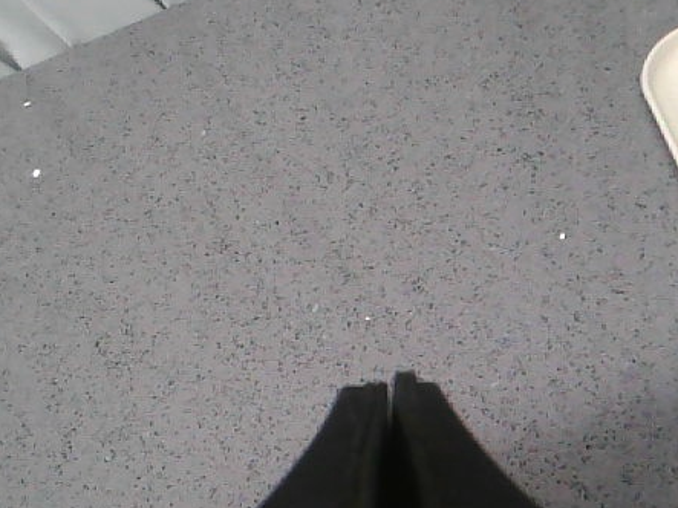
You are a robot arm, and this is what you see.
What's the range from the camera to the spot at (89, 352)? I'd say 48.4 cm.
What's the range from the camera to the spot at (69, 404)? I'd say 47.2 cm.
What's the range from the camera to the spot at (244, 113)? I'd say 52.8 cm.
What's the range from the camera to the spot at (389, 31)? I'd say 51.0 cm.
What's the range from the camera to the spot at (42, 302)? I'd say 52.1 cm.
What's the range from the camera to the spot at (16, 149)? I'd say 60.7 cm.
